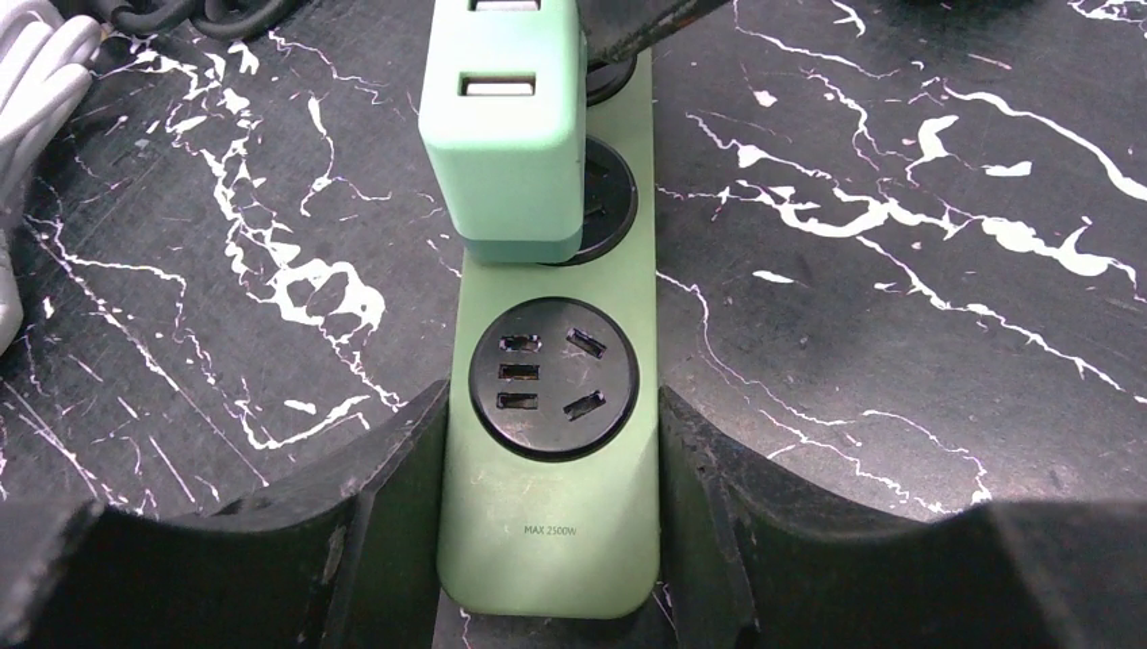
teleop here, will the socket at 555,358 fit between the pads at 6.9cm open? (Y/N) Y
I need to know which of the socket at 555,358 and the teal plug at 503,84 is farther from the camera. The socket
